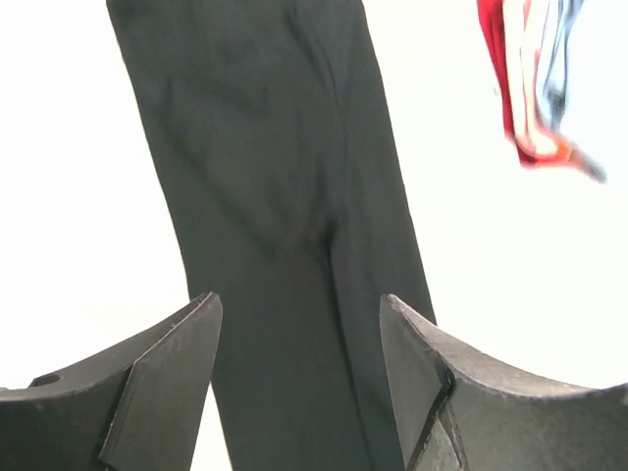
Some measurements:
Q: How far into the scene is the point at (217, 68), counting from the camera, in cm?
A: Close to 34.4 centimetres.
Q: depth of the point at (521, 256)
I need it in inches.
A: Roughly 18.2 inches from the viewpoint.
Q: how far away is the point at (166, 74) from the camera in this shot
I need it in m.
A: 0.327 metres, roughly.
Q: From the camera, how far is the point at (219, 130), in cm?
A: Maybe 33.9 centimetres.
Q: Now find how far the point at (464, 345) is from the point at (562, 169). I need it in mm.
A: The distance is about 520 millimetres.
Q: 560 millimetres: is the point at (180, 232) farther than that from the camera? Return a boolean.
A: False
